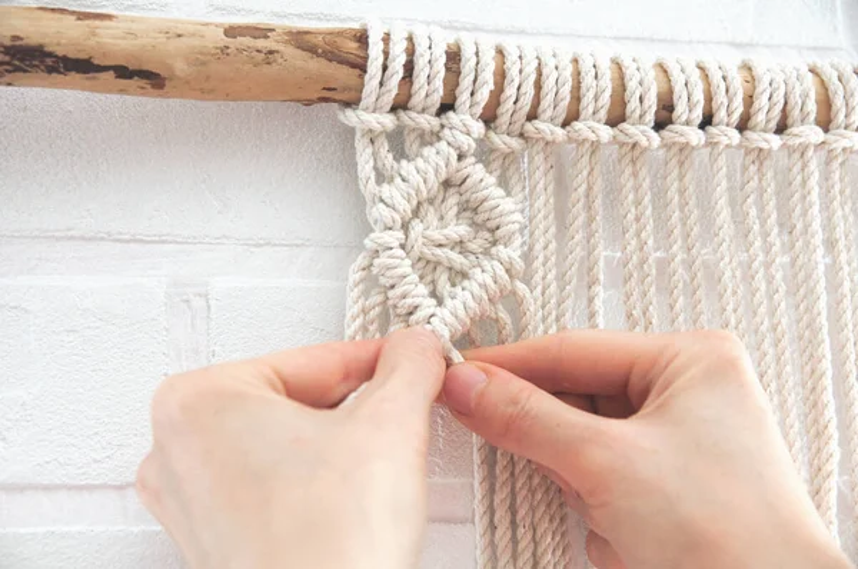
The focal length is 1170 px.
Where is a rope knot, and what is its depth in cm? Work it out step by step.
Position in the image: (368, 120)
Edges: (339, 115), (396, 125)
Apparent size = √((396 − 339)² + (125 − 115)²) = 58 px
True size ≈ 2.0 cm
Distance = focal length × true size ÷ apparent size = 1170 × 2.0 ÷ 58 = 40.3 cm
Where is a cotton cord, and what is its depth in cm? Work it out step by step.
Position in the image: (810, 289)
Edges: (797, 70), (835, 533)
Apparent size = √((835 − 797)² + (533 − 70)²) = 465 px
True size ≈ 17.6 cm
Distance = focal length × true size ÷ apparent size = 1170 × 17.6 ÷ 465 = 44.3 cm
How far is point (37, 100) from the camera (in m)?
0.420
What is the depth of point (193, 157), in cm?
42.5
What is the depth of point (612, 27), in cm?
46.2
